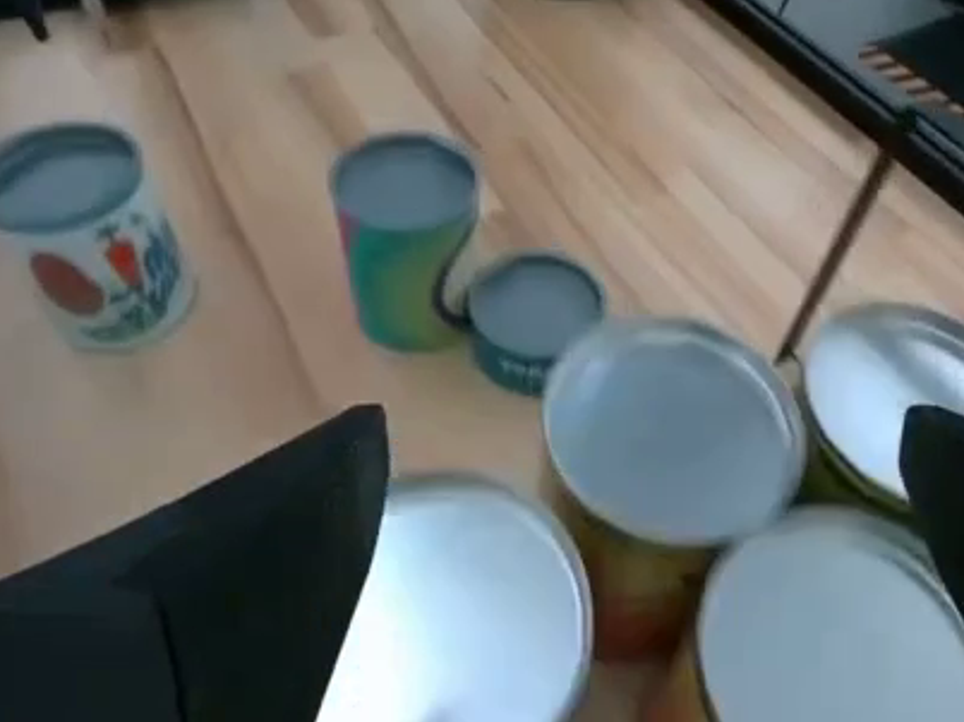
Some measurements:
| approach-axis distance from the gripper tips to the round grey lid at <895, 358> | 107 mm |
| the round grey lid at <895, 358> lateral side relative to the gripper | right |
| lateral correction for the silver-topped can at <58, 188> | 229 mm to the left |
| the teal can at <406, 176> distance from fingertips | 268 mm |
